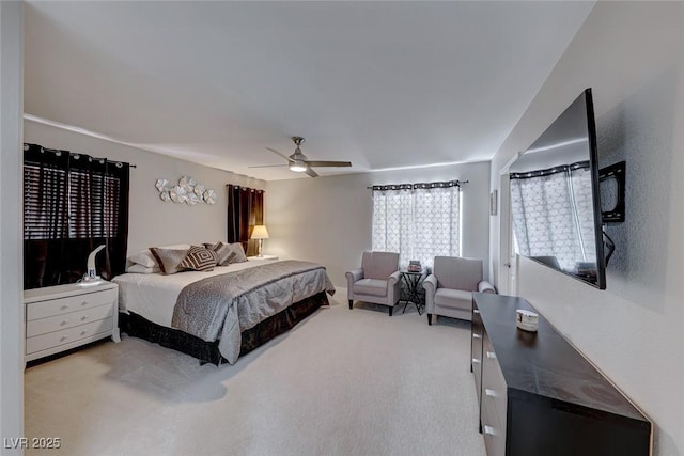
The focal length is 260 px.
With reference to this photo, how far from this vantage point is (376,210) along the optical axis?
189 inches

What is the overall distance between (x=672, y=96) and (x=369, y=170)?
13.5 ft

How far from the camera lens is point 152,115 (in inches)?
97.0

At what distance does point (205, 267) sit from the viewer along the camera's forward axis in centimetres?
353

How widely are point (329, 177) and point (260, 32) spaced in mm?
3853

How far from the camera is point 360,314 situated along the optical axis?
386 cm

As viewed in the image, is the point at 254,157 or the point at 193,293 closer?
the point at 193,293

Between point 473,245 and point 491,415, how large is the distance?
10.5ft

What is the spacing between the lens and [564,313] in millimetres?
1406

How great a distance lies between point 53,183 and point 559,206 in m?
4.41

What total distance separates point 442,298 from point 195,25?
3589mm

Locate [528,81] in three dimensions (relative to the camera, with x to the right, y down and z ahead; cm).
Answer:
(133, -104, 182)

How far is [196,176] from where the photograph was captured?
4.30m

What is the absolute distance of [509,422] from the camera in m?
0.97

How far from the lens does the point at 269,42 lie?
146 centimetres

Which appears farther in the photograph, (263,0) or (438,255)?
(438,255)

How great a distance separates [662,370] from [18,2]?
293cm

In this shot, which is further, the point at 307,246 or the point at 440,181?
the point at 307,246

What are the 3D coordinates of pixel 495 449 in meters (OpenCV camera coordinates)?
(0.71, 1.03, 1.19)

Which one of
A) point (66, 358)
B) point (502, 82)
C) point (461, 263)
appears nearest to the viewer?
point (502, 82)

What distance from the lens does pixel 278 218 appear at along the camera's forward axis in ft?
19.0

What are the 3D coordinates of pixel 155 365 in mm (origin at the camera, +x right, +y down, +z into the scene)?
(-1781, 1317, 2439)

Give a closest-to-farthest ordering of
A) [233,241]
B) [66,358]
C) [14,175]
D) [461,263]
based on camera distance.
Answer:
[14,175] → [66,358] → [461,263] → [233,241]
